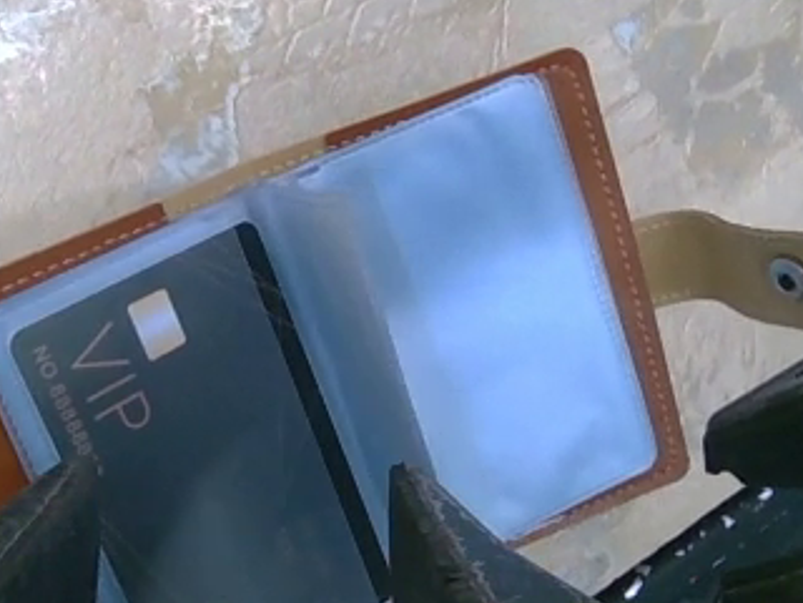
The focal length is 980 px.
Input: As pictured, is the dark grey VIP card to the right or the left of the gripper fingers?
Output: left
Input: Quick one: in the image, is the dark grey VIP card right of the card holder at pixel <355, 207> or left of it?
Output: left
